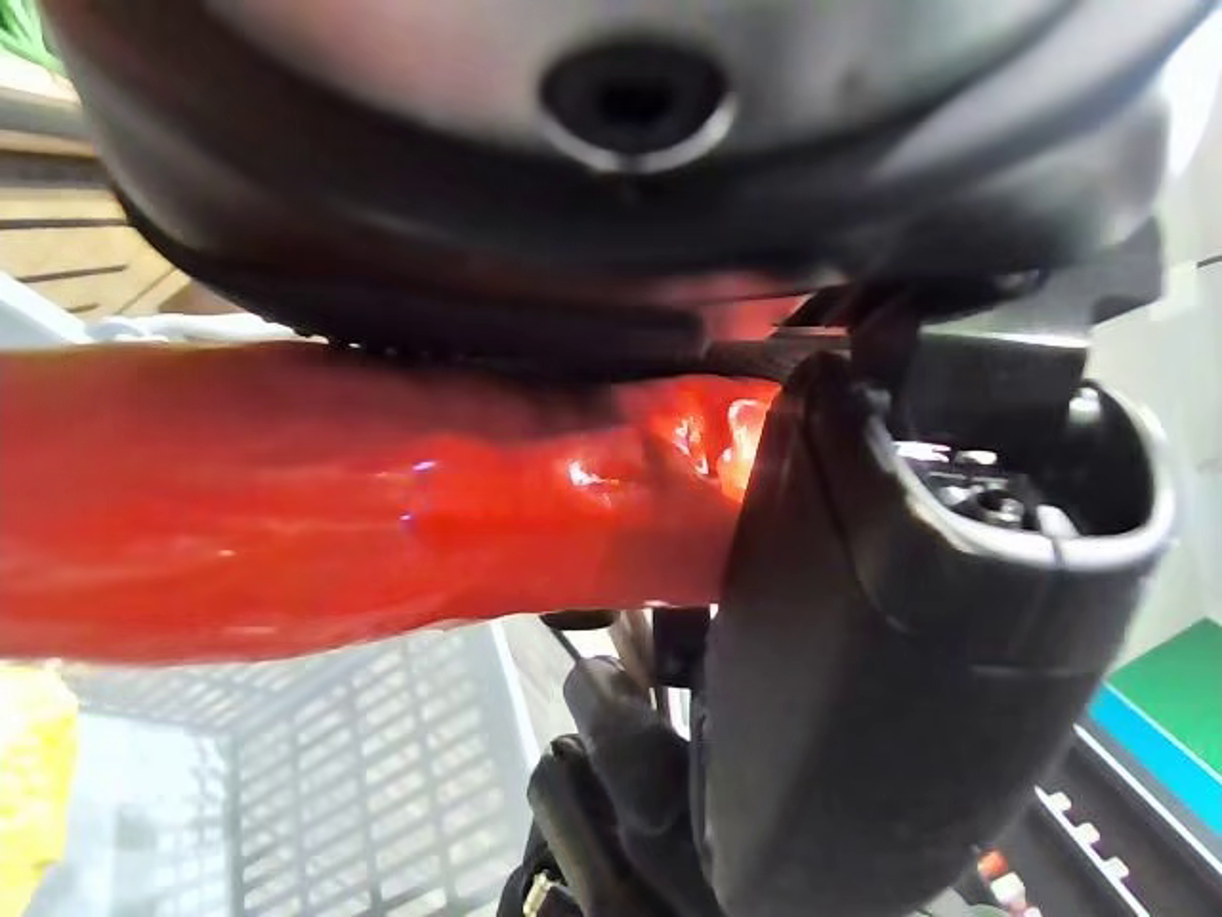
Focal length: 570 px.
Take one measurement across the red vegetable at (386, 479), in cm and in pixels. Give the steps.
Physical size ≈ 3.3 cm
Endpoints: (385, 366), (389, 634)
Size in pixels = √((389 - 385)² + (634 - 366)²) = 268 px
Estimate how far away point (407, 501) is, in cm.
6.5
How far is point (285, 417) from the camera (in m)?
0.063
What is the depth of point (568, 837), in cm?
14.7
